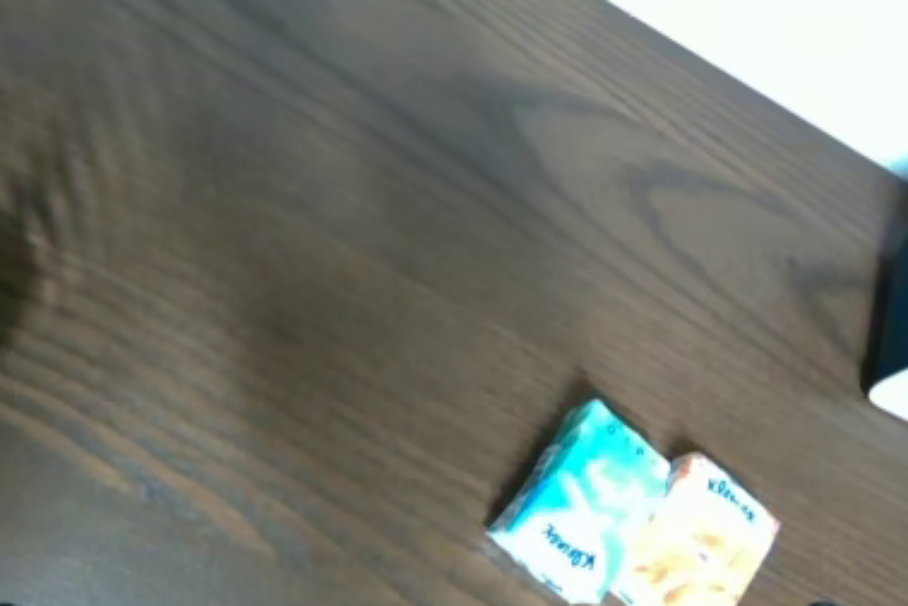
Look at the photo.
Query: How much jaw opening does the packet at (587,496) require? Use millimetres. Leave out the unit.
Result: 48
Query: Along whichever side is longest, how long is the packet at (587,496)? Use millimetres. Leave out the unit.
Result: 78
